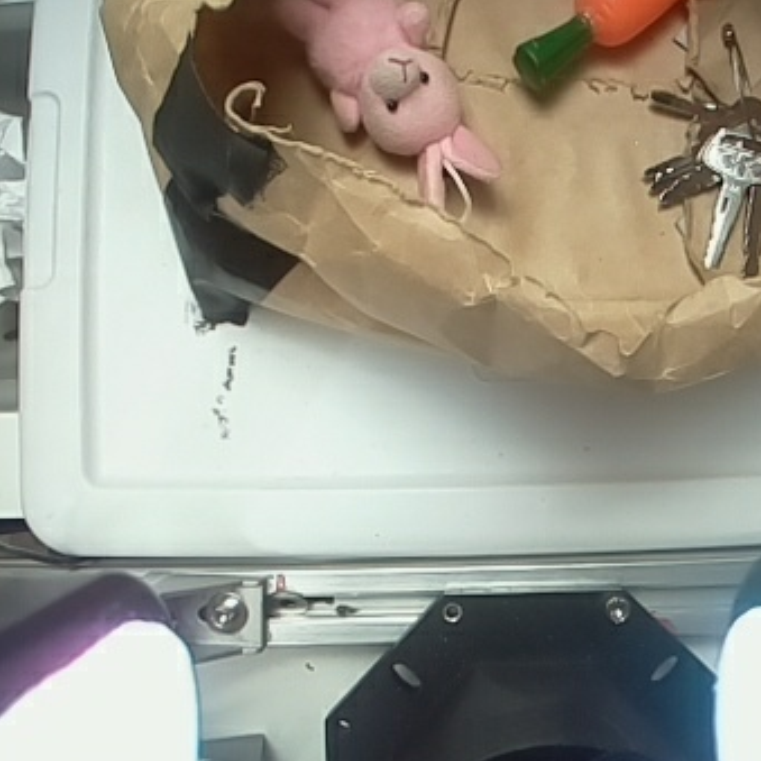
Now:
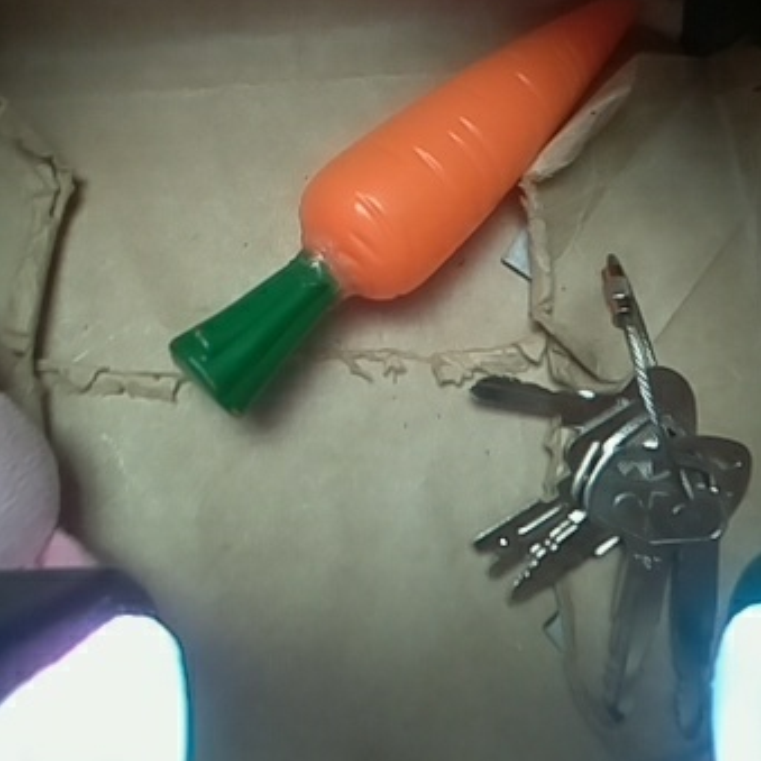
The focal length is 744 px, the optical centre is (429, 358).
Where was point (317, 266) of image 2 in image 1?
[585, 19]
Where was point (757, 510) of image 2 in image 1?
out of view
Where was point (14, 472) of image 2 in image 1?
[451, 88]
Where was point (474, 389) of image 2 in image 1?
[651, 98]
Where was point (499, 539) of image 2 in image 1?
[656, 173]
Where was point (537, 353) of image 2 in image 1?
[687, 85]
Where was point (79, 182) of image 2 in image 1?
out of view
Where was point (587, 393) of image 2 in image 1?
[711, 106]
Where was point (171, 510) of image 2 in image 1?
[496, 141]
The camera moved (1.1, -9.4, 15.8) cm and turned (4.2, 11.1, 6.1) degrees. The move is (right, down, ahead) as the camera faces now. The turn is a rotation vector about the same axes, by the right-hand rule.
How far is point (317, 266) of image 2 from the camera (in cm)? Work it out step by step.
Same point in image 1: (585, 19)
Lens distortion: small
Corrected for the turn = (585, 19) rotated by (-4.2, -11.1, -6.1) degrees = (404, 81)
Parallax in y = 81 − 266 = -185 px
Pixels from centre = 81 − 358 = -277 px
Depth = (focal length × move down − pixels from centre × move ahead) ÷ parallax = (744 × (-9.4) − (-277) × 15.8) ÷ (-185) = (-6993.6 − (-4376.6)) ÷ (-185) = -2617 ÷ (-185) = 14.1 cm
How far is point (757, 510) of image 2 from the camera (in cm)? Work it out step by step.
Same point in image 1: out of view, so can't triangulate
Depth ≈ 15.9 cm
